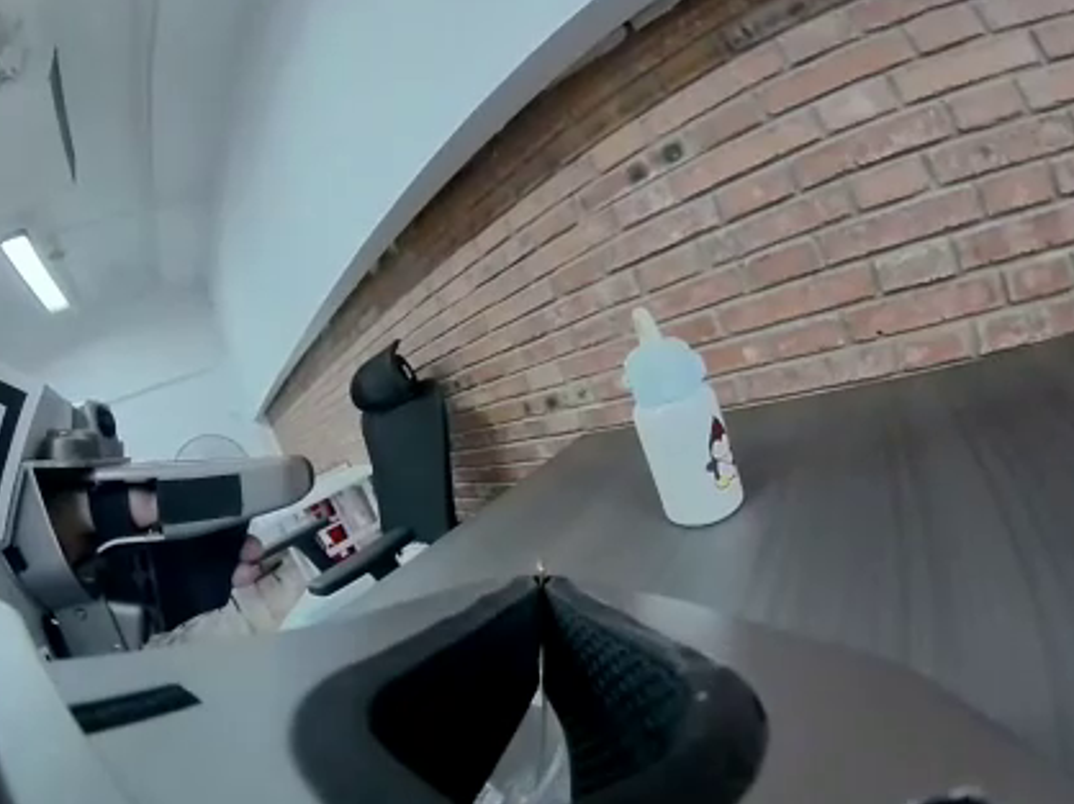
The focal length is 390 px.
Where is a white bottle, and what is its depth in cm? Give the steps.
Pixel: (679, 425)
Endpoints: (642, 310), (712, 522)
Size in the image = √((712 − 642)² + (522 − 310)²) = 223 px
True size ≈ 21.8 cm
Depth = focal length × true size ÷ size in the image = 390 × 21.8 ÷ 223 = 38.1 cm
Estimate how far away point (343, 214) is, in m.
1.007
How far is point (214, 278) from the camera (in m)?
2.823
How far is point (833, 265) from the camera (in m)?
0.477
